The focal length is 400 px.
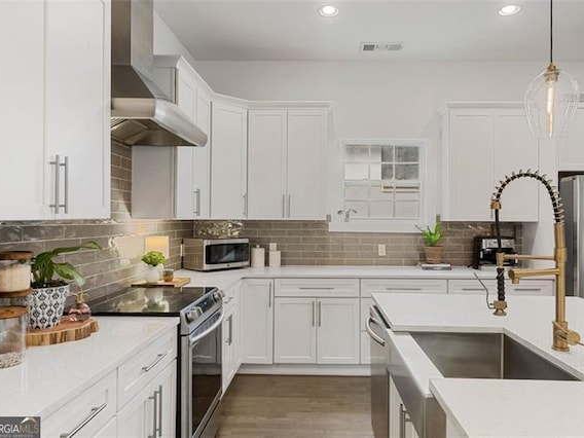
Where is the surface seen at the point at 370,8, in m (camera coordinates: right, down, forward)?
(0.60, -1.60, 3.03)

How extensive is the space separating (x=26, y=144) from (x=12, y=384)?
736mm

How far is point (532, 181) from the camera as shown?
361 cm

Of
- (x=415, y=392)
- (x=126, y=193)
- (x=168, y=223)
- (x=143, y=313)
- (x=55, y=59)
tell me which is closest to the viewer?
(x=415, y=392)

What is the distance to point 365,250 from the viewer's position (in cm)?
413

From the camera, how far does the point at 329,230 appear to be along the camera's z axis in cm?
414

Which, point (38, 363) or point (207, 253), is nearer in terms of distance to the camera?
point (38, 363)

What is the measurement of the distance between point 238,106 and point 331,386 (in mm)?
2620

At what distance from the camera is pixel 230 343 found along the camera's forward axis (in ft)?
10.5

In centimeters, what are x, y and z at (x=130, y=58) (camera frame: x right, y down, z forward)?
(-88, -88, 222)

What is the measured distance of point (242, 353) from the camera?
3544mm

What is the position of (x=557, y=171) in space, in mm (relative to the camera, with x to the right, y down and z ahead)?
(2443, -439, 3597)

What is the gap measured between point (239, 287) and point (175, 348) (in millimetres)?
1478

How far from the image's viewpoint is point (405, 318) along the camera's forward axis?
179 cm

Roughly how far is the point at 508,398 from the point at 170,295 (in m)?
1.95

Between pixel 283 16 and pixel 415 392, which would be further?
pixel 283 16

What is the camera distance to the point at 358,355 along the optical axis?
3535 mm

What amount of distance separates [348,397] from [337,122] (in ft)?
8.54

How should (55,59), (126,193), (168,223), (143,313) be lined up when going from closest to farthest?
(55,59), (143,313), (126,193), (168,223)

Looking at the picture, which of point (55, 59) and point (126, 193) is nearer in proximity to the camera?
point (55, 59)

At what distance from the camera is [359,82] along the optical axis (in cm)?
412

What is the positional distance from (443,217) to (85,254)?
9.96 ft

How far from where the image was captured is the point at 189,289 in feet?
8.63
